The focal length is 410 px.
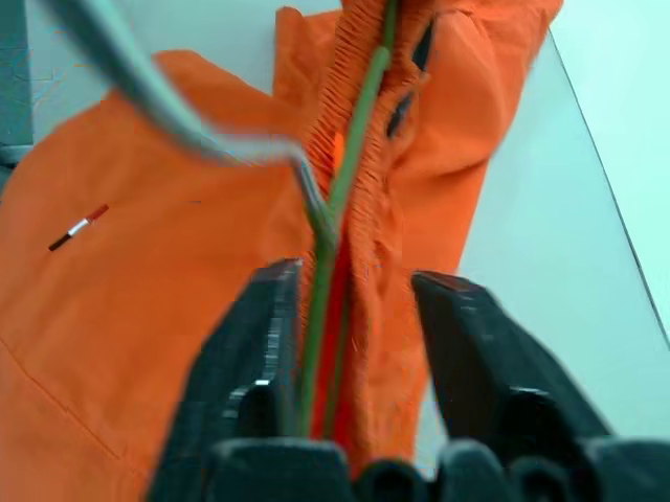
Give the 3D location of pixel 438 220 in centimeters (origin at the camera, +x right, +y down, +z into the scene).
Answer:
(5.8, -1.6, 21.9)

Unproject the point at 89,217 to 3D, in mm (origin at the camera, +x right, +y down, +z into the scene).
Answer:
(-135, -18, 230)

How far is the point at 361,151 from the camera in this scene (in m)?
0.11

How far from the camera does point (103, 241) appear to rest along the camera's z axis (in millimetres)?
227

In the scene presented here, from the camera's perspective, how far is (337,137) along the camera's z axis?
0.370 ft

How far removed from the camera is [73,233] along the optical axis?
0.741 feet

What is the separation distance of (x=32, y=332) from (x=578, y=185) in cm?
34.2

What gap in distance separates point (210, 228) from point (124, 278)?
59mm

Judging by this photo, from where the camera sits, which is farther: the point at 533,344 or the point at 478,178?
the point at 478,178

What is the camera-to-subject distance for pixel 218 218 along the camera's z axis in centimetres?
21.4

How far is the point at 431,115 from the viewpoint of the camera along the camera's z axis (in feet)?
0.72

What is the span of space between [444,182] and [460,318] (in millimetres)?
167

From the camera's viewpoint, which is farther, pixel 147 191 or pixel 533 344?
pixel 147 191

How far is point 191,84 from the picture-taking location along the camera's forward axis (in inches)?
10.21

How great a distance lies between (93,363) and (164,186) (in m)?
0.10

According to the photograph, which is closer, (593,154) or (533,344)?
(533,344)

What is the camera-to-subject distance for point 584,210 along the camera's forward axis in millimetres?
275

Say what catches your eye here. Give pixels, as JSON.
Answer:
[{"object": "hanger", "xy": [345, 156]}]
